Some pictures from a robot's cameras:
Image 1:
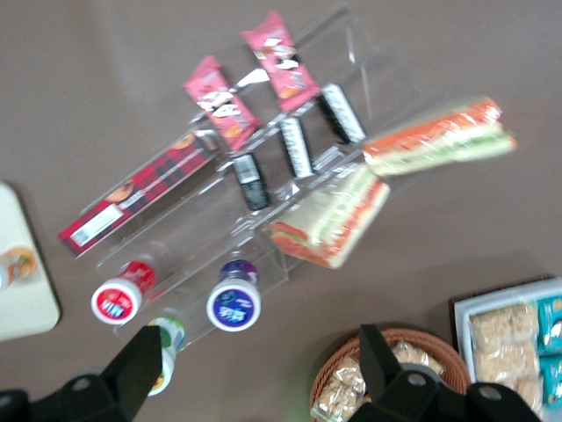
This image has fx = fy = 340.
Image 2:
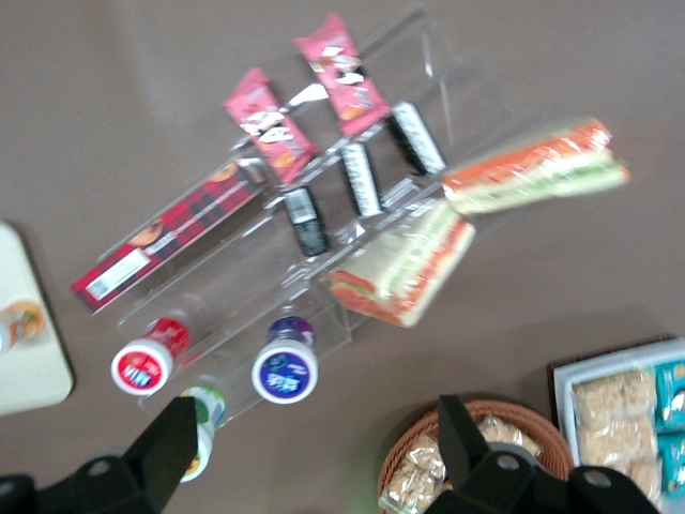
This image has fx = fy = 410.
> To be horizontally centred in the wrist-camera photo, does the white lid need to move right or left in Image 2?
Right.
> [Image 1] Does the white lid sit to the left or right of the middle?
Left.
